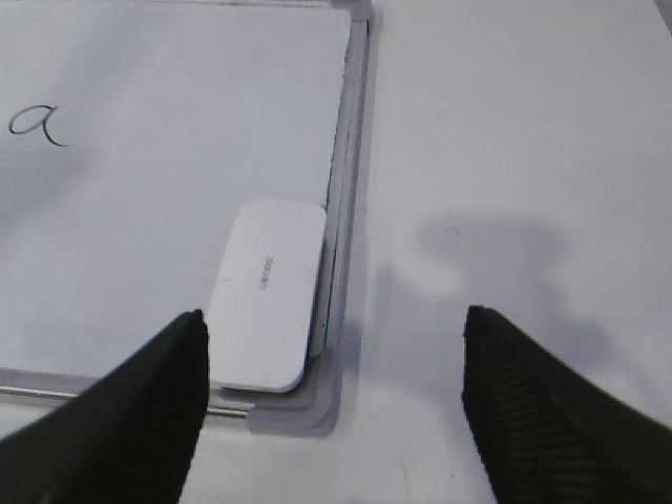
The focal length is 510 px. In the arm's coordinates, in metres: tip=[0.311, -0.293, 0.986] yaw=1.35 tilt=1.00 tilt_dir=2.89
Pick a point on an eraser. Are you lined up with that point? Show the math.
Eraser: at (270, 297)
Going straight down, the gripper lands at: (308, 471)
Gap right in the picture ≈ -0.025 m
Gap up in the picture ≈ 0.089 m
Picture right, in the arm's axes = (cos(yaw), sin(yaw)) = (cos(1.35), sin(1.35)) = (0.219, 0.976)
Picture up, in the arm's axes = (-sin(yaw), cos(yaw)) = (-0.976, 0.219)
Move = gap right × picture right + gap up × picture up = -0.025 × (0.219, 0.976) + 0.089 × (-0.976, 0.219) = (-0.092, -0.005) m
Goal = tip + move = (0.311, -0.293) + (-0.092, -0.005) = (0.219, -0.298) m
Distance to move = √((-0.092)² + (-0.005)²) = 0.092 m
Lined up (within 0.02 m)? 0.092 ≥ 0.02, so no
